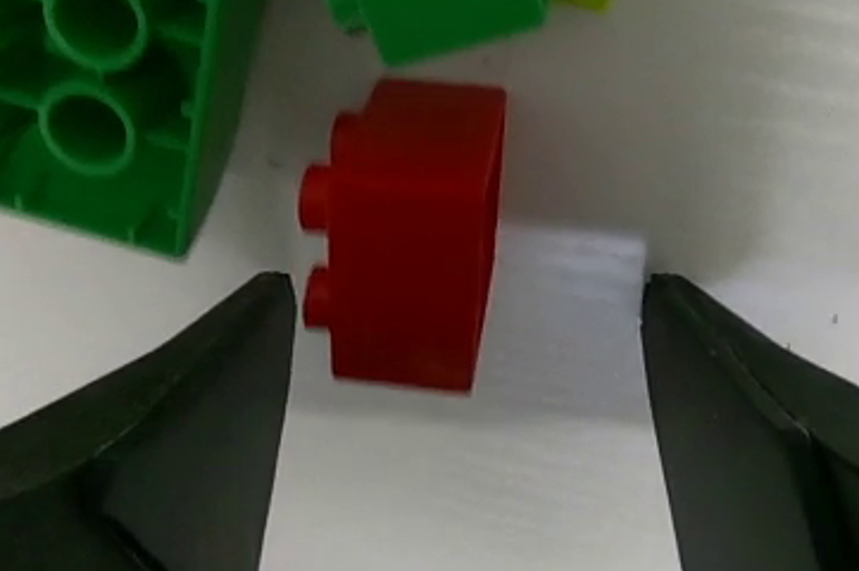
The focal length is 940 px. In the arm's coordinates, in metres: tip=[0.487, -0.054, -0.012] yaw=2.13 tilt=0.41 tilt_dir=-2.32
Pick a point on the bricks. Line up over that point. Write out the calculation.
Bricks: at (86, 51)
Going straight down, the gripper lands at: (466, 290)
Error right in the picture ~ -0.045 m
Error up in the picture ~ 0.045 m
Picture right, in the arm's axes = (cos(yaw), sin(yaw)) = (cos(2.13), sin(2.13)) = (-0.531, 0.848)
Picture up, in the arm's axes = (-sin(yaw), cos(yaw)) = (-0.848, -0.531)
Move = error right * picture right + error up * picture up = -0.045 * (-0.531, 0.848) + 0.045 * (-0.848, -0.531) = (-0.014, -0.062) m
Goal = tip + move = (0.487, -0.054) + (-0.014, -0.062) = (0.473, -0.116) m
Length of the move = sqrt((-0.014)**2 + (-0.062)**2) = 0.064 m
Already lined up (within 0.02 m)? 0.064 >= 0.02, so no
